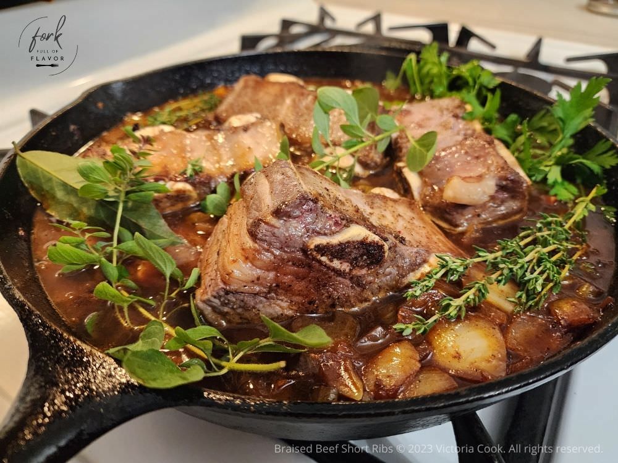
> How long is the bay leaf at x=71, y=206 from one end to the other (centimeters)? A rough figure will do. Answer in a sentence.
That's around 8 cm.
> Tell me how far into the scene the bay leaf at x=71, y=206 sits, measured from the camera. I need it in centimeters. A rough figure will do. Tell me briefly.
About 33 cm from the camera.
